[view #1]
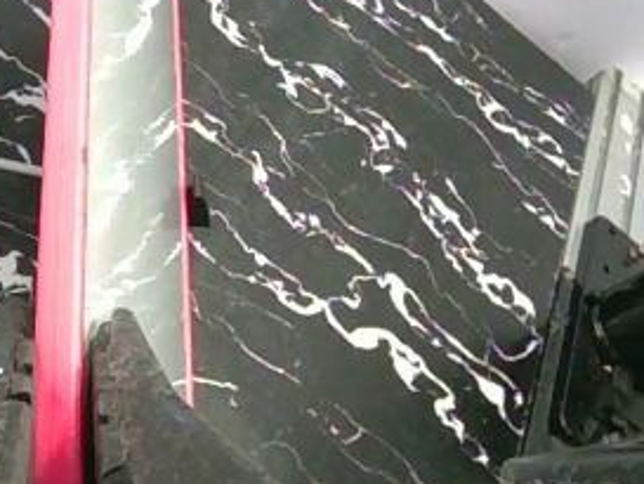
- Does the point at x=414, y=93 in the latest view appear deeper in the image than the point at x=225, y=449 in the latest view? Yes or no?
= Yes.
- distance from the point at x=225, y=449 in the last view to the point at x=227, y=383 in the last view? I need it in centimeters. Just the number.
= 39.3
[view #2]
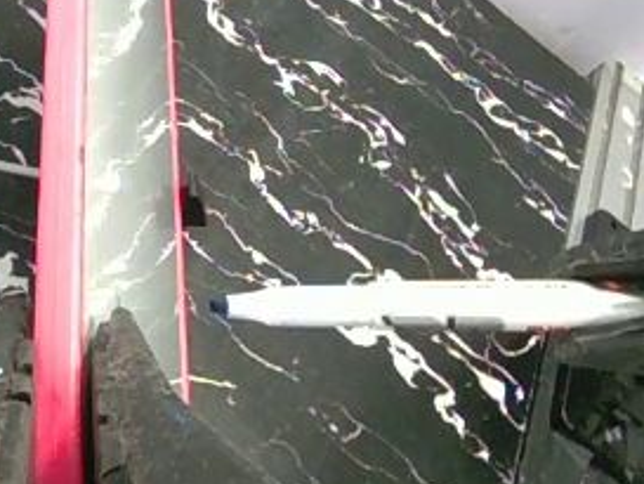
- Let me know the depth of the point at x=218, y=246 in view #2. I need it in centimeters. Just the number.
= 52.0
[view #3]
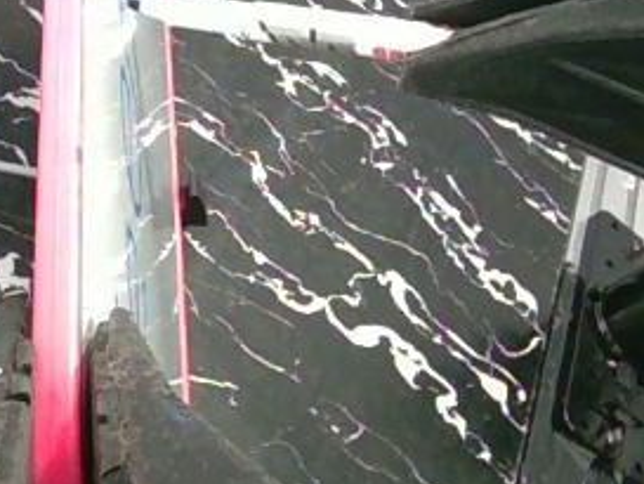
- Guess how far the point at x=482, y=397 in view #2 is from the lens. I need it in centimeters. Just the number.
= 58.7
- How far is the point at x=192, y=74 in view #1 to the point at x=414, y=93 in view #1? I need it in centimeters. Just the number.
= 18.5
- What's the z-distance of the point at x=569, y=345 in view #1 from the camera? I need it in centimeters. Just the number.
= 64.1
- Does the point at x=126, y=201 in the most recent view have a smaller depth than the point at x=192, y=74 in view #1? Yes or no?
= Yes.
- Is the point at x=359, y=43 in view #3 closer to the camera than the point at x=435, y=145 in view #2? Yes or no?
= Yes.
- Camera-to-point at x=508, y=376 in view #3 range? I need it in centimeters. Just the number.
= 61.0
